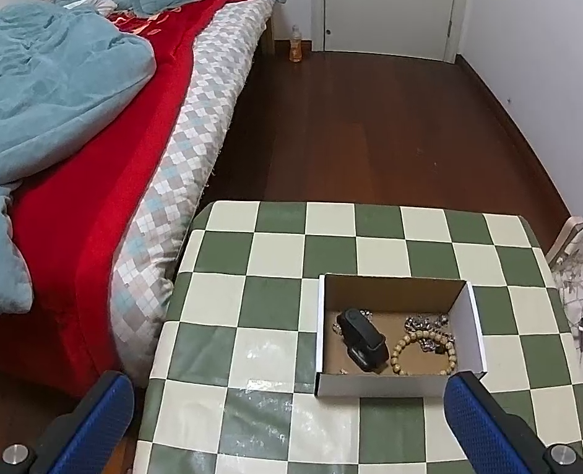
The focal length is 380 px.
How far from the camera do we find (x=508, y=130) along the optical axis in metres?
1.598

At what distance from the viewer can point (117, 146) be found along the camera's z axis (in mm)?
665

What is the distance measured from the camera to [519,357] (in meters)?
0.422

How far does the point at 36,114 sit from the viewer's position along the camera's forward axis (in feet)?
1.971

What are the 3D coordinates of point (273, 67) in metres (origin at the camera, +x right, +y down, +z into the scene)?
(-0.100, -0.989, 2.063)

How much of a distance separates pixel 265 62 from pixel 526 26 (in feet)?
4.852

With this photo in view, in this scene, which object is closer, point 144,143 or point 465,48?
point 144,143

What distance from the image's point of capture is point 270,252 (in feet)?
1.796

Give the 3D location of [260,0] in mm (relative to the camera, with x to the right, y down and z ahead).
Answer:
(-142, -1120, 1539)

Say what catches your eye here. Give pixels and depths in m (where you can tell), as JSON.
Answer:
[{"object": "black watch", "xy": [360, 344], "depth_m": 0.413}, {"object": "wooden bead bracelet", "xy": [423, 353]}]

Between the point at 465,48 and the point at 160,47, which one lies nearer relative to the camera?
the point at 160,47

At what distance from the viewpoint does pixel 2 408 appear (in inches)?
29.75

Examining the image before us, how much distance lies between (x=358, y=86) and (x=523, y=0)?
100.2 centimetres

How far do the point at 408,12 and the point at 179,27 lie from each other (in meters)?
1.512

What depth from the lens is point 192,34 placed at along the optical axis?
44.34 inches

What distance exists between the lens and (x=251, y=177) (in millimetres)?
1369

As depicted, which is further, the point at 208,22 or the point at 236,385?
the point at 208,22

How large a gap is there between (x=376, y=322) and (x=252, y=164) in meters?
1.065
